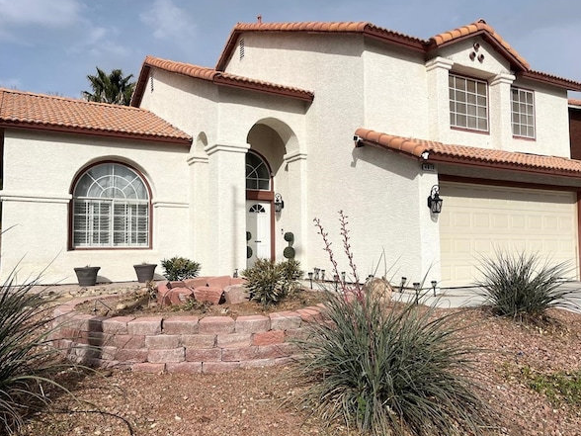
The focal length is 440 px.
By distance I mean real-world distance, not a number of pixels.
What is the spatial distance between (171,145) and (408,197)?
6.55 meters

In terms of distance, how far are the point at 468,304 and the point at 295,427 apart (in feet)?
16.4

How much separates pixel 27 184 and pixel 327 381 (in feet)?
30.9

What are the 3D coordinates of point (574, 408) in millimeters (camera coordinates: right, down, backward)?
(2869, 1927, -4470)

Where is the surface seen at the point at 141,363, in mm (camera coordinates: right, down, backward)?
(-1543, 1507, -4517)

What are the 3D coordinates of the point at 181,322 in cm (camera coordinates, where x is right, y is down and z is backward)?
(-115, 111, -461)

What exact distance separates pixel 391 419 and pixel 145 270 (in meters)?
8.65

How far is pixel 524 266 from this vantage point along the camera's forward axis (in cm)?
648

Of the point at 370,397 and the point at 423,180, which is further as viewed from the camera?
the point at 423,180

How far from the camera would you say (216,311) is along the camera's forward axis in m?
5.45

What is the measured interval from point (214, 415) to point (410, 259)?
6.46 meters

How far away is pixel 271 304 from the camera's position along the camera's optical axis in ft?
18.8

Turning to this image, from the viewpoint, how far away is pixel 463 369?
12.6 feet

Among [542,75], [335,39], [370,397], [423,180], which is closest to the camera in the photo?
[370,397]

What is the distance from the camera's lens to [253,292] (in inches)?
226

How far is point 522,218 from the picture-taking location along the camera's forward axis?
11.2m

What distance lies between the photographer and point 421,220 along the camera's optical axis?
29.5 ft

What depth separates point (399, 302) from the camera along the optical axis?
14.9 feet

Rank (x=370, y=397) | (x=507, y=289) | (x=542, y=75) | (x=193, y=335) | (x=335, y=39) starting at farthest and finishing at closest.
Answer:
(x=542, y=75) → (x=335, y=39) → (x=507, y=289) → (x=193, y=335) → (x=370, y=397)

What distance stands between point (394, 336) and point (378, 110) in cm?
801

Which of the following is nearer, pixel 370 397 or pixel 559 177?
pixel 370 397

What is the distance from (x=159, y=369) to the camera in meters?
4.48

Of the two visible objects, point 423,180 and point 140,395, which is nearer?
point 140,395
